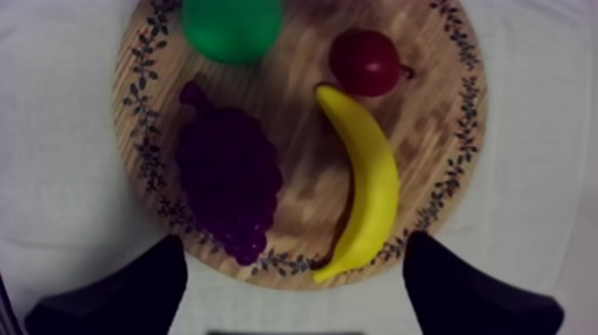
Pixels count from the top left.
The estimated distance from the grapes @ (227, 178) to the banana @ (368, 191) is 99mm.
The nearer to the camera, of the banana @ (368, 191) and the grapes @ (227, 178), is the grapes.
The Euclidean distance from the point at (40, 157) to the point at (415, 136) measures 306mm.
